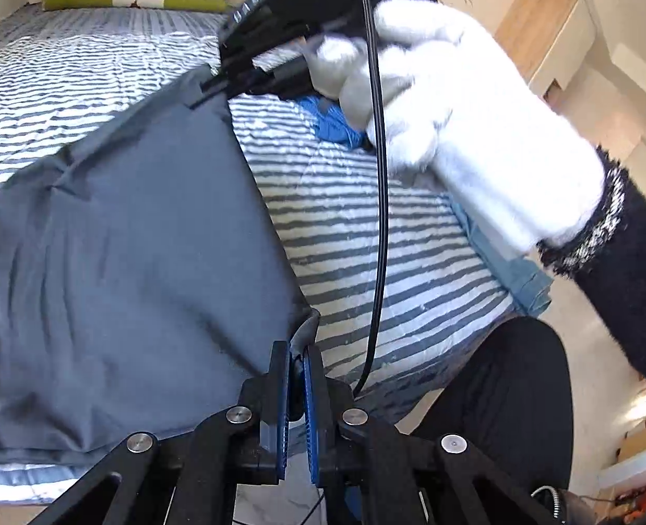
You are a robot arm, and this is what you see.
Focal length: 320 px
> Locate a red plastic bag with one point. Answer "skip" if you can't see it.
skip
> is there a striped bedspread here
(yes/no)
yes
